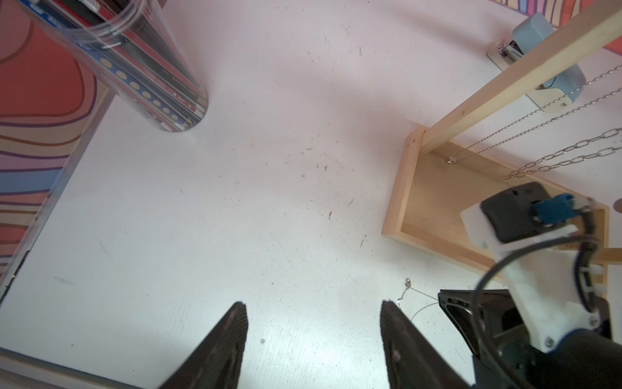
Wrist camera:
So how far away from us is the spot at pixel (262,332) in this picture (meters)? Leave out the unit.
0.262

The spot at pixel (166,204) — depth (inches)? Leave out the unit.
10.9

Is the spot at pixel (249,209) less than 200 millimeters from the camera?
No.

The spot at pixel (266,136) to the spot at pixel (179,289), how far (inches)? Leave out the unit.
8.3

